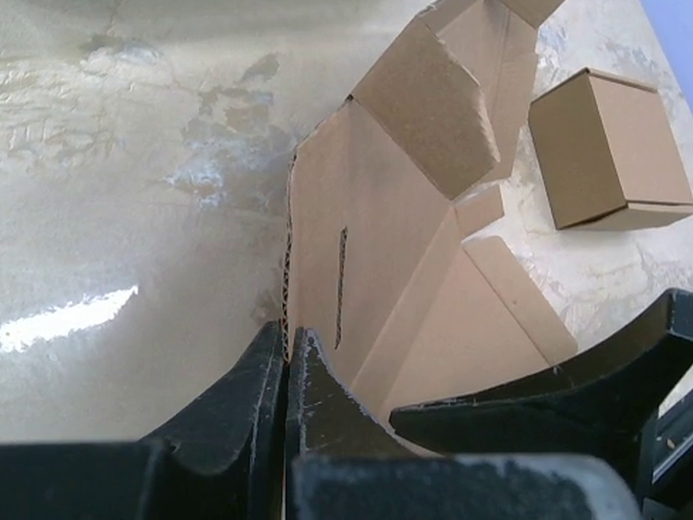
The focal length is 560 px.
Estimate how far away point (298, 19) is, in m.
0.370
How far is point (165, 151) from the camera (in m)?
0.295
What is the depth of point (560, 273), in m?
0.432
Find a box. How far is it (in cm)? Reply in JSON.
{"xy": [607, 152], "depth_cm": 40.6}
